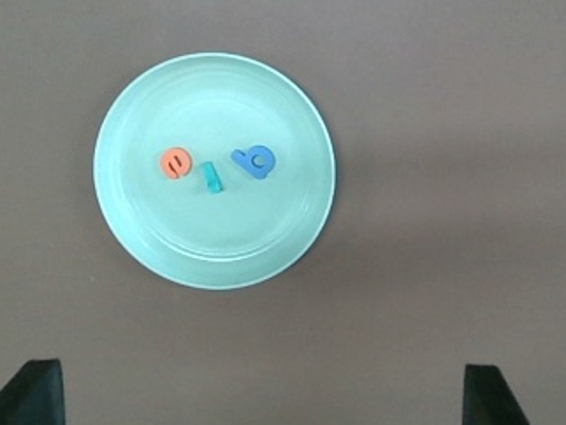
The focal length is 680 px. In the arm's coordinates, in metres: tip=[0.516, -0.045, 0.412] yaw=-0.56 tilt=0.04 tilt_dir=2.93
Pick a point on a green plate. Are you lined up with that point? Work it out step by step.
Green plate: pixel (190, 234)
Where the gripper would land: (315, 144)
Offset right in the image ≈ -0.108 m
Offset up in the image ≈ -0.080 m
Image right, in the arm's axes = (cos(yaw), sin(yaw)) = (cos(-0.56), sin(-0.56)) = (0.847, -0.531)
Image up, in the arm's axes = (-sin(yaw), cos(yaw)) = (0.531, 0.847)
Move = offset right × image right + offset up × image up = -0.108 × (0.847, -0.531) + (-0.080) × (0.531, 0.847) = (-0.134, -0.010) m
Target = tip + move = (0.516, -0.045) + (-0.134, -0.010) = (0.382, -0.055) m
Distance to move = √((-0.134)² + (-0.010)²) = 0.134 m
Lined up (within 0.02 m)? 0.134 ≥ 0.02, so no
